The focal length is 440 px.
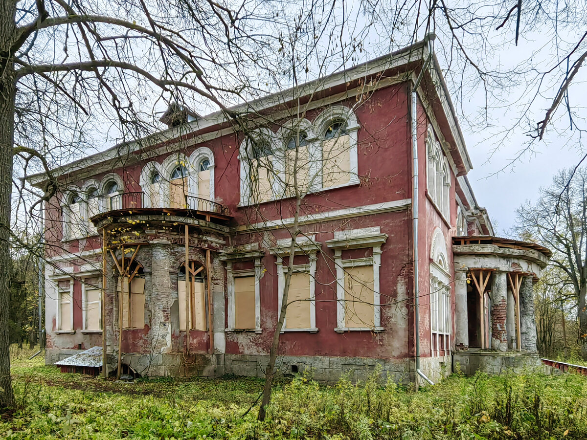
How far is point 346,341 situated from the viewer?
11727 mm

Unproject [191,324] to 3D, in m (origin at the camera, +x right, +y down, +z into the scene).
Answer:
(-3.15, 3.22, 13.67)

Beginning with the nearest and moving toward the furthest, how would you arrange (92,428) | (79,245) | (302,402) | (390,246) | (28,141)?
1. (92,428)
2. (302,402)
3. (28,141)
4. (390,246)
5. (79,245)

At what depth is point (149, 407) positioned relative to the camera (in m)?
6.82

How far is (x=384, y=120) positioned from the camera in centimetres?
1199

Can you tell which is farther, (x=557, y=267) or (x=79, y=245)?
(x=557, y=267)

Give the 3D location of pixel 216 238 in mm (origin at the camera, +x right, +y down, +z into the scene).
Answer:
(-2464, 590, 14320)

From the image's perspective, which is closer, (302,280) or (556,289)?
(302,280)

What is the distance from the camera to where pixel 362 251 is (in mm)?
11992

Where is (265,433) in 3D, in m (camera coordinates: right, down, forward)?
(-0.32, 2.49, 5.18)

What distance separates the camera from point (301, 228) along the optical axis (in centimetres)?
1330

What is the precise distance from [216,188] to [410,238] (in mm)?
6889

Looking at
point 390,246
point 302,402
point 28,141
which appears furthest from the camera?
point 390,246

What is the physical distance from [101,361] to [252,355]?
4.97 meters

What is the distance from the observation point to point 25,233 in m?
7.59

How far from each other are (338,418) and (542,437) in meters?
2.44

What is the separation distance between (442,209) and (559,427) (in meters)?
10.9

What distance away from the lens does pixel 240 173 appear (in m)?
14.6

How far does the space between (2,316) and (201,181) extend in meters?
9.26

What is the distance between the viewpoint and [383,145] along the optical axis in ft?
39.3

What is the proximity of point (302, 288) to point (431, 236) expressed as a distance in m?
4.09

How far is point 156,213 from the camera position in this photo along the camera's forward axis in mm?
13250

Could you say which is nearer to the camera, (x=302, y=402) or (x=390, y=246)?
(x=302, y=402)
